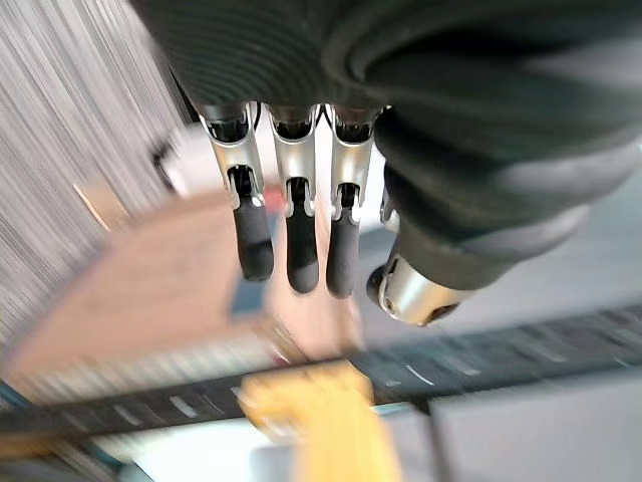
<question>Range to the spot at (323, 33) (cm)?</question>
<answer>6cm</answer>
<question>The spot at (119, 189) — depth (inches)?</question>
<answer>38in</answer>
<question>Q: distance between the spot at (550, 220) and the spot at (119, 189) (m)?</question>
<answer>1.15m</answer>
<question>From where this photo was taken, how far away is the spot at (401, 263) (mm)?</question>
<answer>111mm</answer>
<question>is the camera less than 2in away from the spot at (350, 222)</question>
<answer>no</answer>
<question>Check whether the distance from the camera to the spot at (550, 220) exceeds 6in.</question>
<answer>no</answer>
